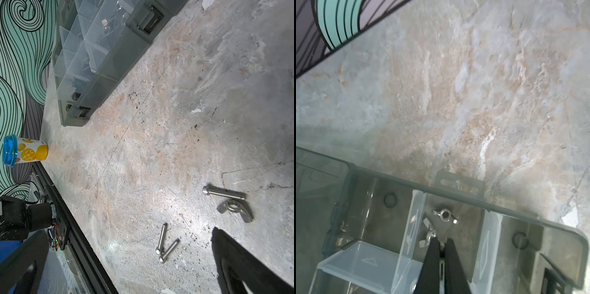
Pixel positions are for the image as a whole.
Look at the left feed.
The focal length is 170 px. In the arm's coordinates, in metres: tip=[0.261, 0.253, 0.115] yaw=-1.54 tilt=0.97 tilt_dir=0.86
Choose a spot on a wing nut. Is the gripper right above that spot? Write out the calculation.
Wing nut: at (234, 207)
Going straight down, the gripper lands at: (206, 208)
Gap right in the picture ≈ 0.027 m
Gap up in the picture ≈ 0.006 m
Picture right, in the arm's axes = (cos(yaw), sin(yaw)) = (cos(-1.54), sin(-1.54)) = (0.031, -1.000)
Picture up, in the arm's axes = (-sin(yaw), cos(yaw)) = (1.000, 0.031)
Move = gap right * picture right + gap up * picture up = 0.027 * (0.031, -1.000) + 0.006 * (1.000, 0.031) = (0.007, -0.027) m
Goal = tip + move = (0.261, 0.253) + (0.007, -0.027) = (0.268, 0.226) m
Length of the move = sqrt(0.007^2 + (-0.027)^2) = 0.028 m
Lined up (within 0.02 m)? 0.028 >= 0.02, so no
